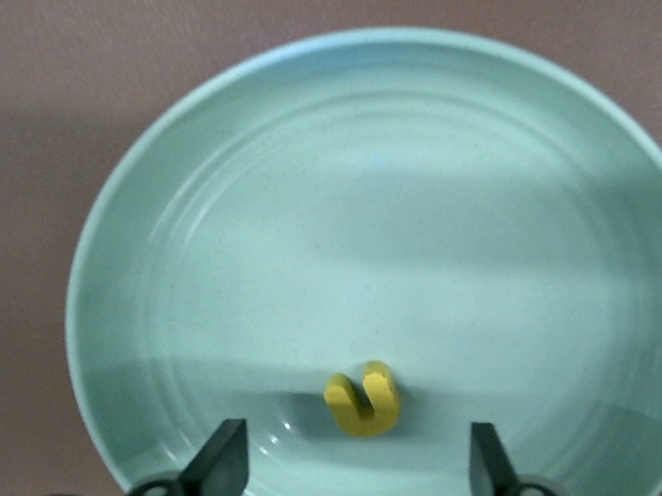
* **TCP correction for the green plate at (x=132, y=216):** Left 6.6 cm; up 7.7 cm.
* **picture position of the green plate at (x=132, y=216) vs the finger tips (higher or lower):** Higher.
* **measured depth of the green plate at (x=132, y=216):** 13.9 cm.
